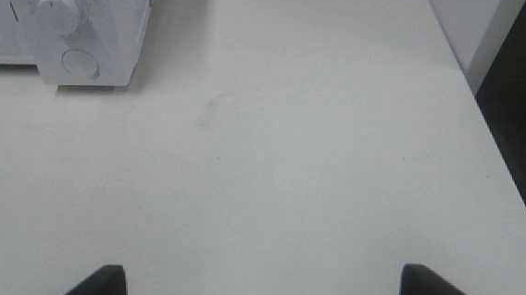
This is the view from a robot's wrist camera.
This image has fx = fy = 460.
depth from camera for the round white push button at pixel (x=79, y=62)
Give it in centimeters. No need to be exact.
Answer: ~49 centimeters
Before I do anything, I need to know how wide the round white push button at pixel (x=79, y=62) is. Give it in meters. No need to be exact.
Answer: ~0.04 meters
